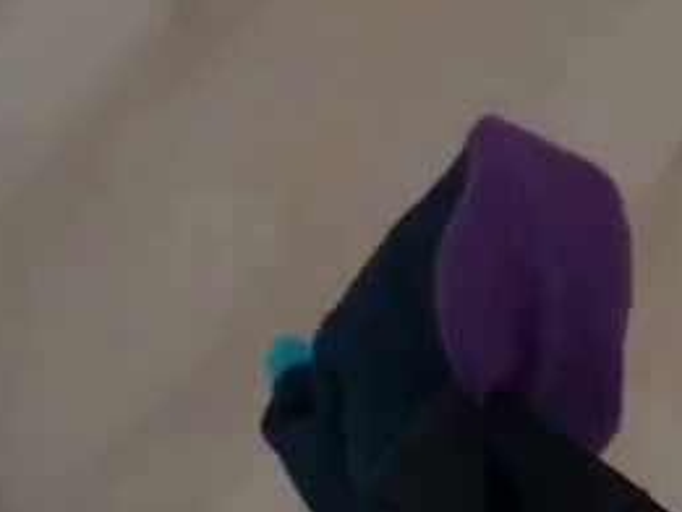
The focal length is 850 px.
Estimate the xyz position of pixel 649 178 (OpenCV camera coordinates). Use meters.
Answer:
(0.105, -0.026, 0.281)

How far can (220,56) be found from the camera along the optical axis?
298 millimetres

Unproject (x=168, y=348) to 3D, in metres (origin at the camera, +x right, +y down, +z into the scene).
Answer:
(-0.059, 0.032, 0.297)

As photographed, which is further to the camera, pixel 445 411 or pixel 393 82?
pixel 393 82

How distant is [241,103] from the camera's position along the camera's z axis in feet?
0.974

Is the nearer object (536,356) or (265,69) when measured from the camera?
(536,356)

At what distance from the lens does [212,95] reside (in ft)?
0.978

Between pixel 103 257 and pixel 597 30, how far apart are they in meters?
0.187

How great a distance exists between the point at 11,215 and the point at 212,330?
0.267 feet

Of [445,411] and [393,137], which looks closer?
[445,411]

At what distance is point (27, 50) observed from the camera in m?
0.306

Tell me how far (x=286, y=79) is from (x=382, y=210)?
5.6 cm

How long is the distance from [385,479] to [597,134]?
230 millimetres

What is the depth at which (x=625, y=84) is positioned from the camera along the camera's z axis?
28.3 centimetres

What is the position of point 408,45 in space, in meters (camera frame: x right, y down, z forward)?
(0.024, -0.072, 0.291)

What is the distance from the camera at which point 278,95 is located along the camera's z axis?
29.5 cm

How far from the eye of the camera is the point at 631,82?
0.927 feet

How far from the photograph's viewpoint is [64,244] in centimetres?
30.2

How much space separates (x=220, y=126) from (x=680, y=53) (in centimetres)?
15.9

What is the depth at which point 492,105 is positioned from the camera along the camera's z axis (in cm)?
28.7

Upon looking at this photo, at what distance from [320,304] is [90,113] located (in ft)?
0.341
